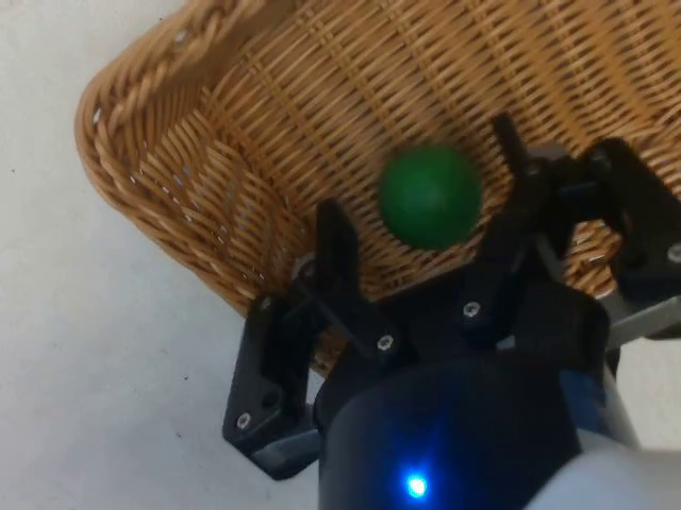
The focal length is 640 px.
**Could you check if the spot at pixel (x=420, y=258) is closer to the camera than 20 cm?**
No

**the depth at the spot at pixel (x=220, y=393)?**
About 38.7 cm

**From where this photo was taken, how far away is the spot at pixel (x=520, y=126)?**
About 27.2 cm

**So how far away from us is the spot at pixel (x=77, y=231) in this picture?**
About 31.6 cm

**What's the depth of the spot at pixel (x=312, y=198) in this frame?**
About 28.7 cm

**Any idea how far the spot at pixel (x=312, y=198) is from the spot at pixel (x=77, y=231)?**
About 12.0 cm

